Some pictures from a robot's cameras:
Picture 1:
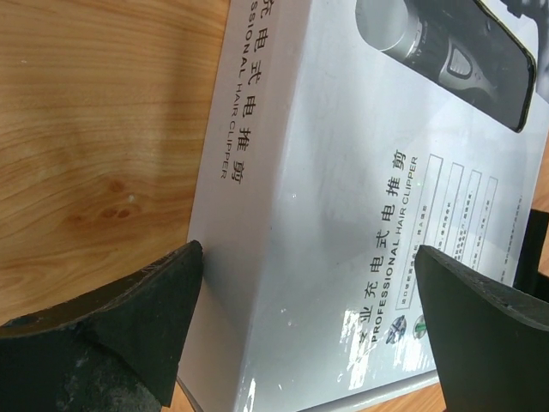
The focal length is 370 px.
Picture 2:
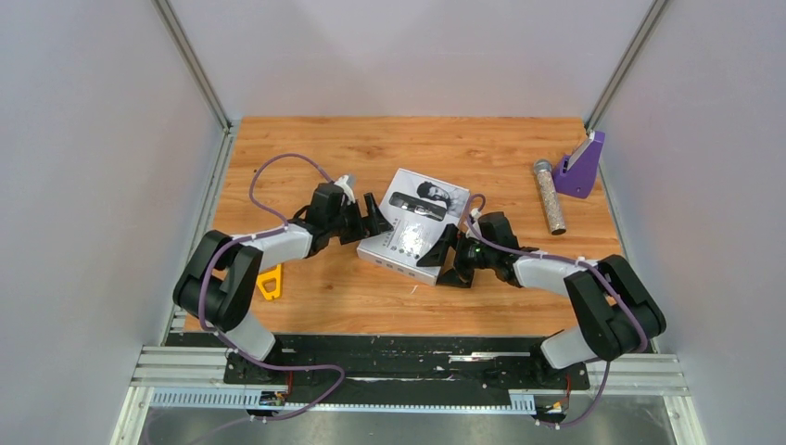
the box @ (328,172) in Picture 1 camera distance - 5.0 inches.
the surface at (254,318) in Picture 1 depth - 4.7 inches.
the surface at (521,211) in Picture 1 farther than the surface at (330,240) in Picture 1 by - 3.5 inches.
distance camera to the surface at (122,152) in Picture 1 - 6.0 inches.
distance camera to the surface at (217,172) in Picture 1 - 5.9 inches.
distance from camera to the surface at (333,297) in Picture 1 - 5.4 inches.
